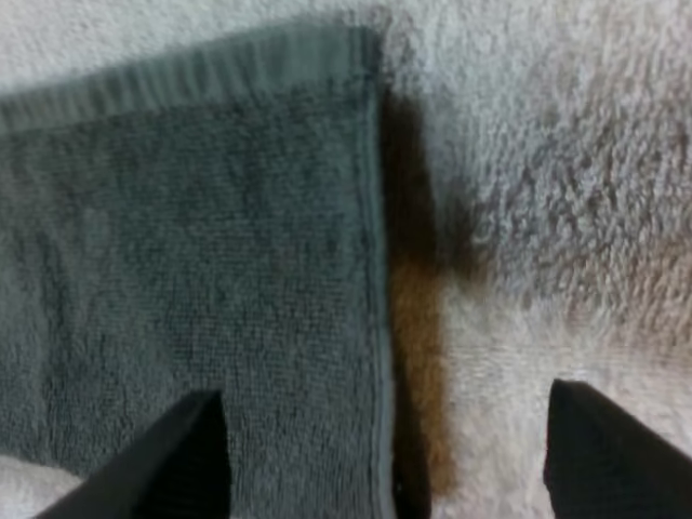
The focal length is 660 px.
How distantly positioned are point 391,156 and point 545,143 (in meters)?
0.038

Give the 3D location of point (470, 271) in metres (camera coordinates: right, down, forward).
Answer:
(0.029, 0.001, 0.163)

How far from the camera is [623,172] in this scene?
0.139m

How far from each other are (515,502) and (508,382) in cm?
3.3

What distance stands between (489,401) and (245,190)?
8.6 centimetres

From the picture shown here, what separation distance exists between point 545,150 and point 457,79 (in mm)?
26

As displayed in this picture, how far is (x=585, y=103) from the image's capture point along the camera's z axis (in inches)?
5.50

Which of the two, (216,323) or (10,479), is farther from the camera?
(10,479)

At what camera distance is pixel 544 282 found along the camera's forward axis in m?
0.155

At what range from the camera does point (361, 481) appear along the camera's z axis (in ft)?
0.615

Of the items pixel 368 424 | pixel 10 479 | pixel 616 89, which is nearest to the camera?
pixel 616 89

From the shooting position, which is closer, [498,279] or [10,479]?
[498,279]

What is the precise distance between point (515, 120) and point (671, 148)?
0.107 feet

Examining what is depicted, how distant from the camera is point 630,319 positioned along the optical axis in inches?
5.77

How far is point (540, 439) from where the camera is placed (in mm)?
165

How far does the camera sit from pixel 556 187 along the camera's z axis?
14.7cm

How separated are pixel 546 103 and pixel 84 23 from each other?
0.153 meters

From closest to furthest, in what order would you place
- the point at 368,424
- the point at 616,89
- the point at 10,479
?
the point at 616,89
the point at 368,424
the point at 10,479

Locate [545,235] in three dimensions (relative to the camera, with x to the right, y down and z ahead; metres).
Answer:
(0.044, -0.008, 0.151)

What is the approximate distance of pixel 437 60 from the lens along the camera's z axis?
155mm

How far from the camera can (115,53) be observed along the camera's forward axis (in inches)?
8.23

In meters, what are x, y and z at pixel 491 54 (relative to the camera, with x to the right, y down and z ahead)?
(0.031, -0.048, 0.148)

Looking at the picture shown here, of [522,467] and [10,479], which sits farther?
[10,479]
